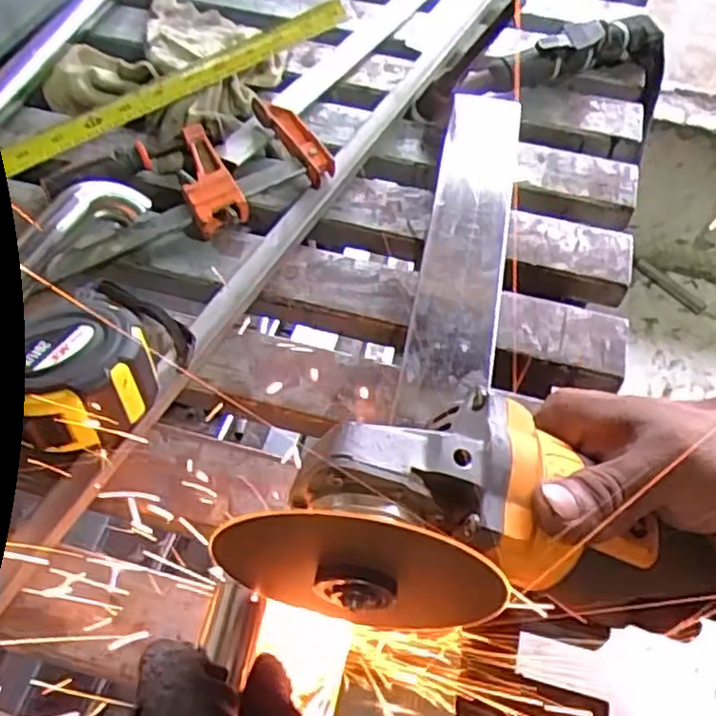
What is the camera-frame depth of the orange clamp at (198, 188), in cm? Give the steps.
Edge pixels: (47, 200), (292, 111)
Physical span parallel to the image plane ≈ 17.4 cm
Span in the image = √((292 − 47)² + (200 − 111)²) = 261 px
Focal length ≈ 720 px
Distance = focal length × physical span / span in the image = 720 × 17.4 / 261 = 48.0 cm
